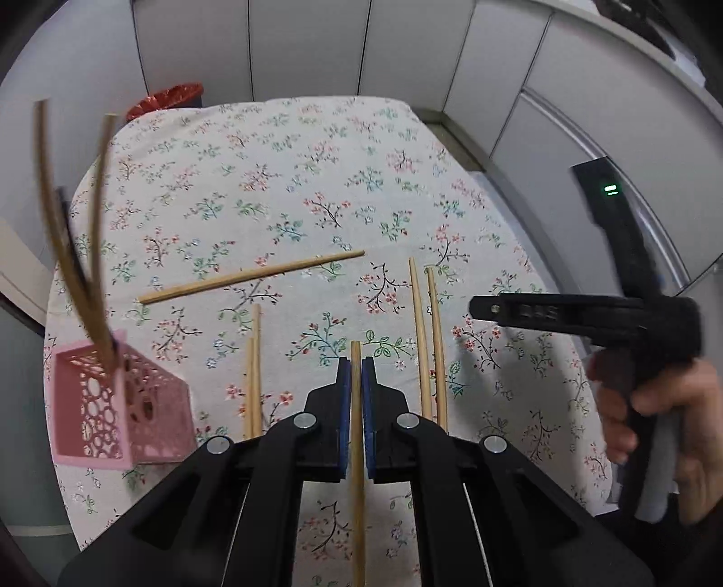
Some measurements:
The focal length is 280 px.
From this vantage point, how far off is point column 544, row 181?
62 centimeters
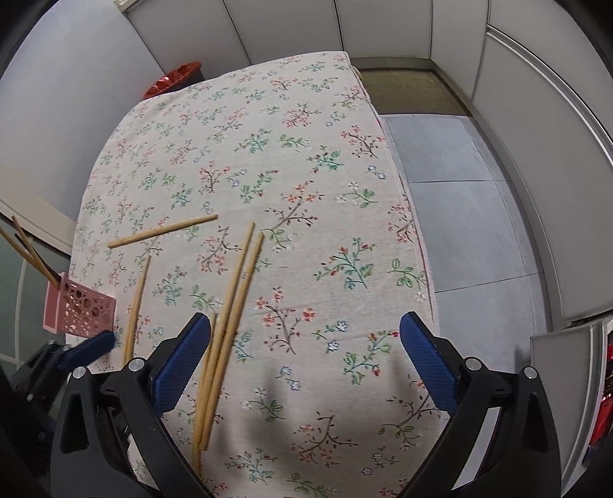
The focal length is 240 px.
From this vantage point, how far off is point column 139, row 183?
33 centimeters
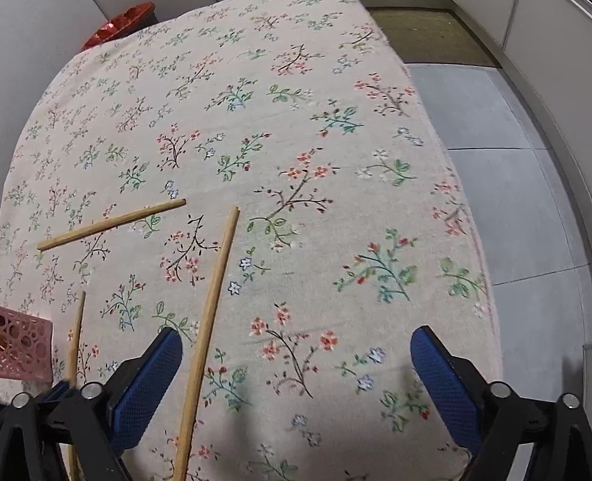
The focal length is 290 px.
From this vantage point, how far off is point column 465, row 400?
7 centimeters
